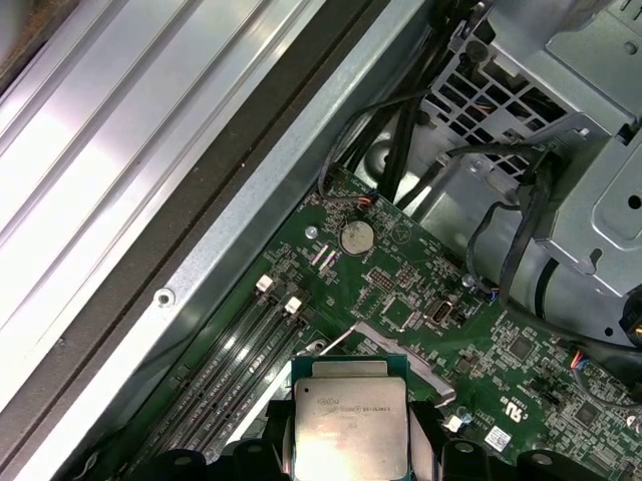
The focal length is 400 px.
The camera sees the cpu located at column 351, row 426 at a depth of 15 centimeters.
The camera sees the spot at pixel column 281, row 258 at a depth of 24 centimeters.
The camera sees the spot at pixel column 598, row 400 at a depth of 24 centimeters.
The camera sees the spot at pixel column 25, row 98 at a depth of 25 centimeters.
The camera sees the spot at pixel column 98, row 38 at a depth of 25 centimeters.
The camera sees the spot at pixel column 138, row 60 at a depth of 25 centimeters.
